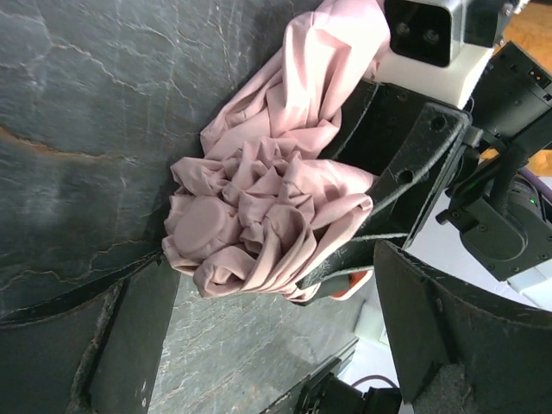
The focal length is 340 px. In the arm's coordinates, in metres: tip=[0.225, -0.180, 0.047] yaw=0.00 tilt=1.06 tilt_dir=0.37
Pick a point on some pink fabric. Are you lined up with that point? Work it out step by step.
Pink fabric: at (261, 210)
Where the gripper would land if lowered straight down: (276, 252)
Gap right in the picture ≈ -0.010 m
Gap up in the picture ≈ 0.026 m
Picture right, in the arm's axes = (cos(yaw), sin(yaw)) = (cos(0.00), sin(0.00)) = (1.000, 0.000)
Picture up, in the arm's axes = (-sin(yaw), cos(yaw)) = (0.000, 1.000)
Move = gap right · picture right + gap up · picture up = -0.010 · (1.000, 0.000) + 0.026 · (0.000, 1.000) = (-0.010, 0.026) m
New position = tip + move = (0.225, -0.180) + (-0.010, 0.026) = (0.215, -0.154) m
Distance to move = √((-0.010)² + 0.026²) = 0.028 m
Lined up (within 0.02 m)? 0.028 ≥ 0.02, so no
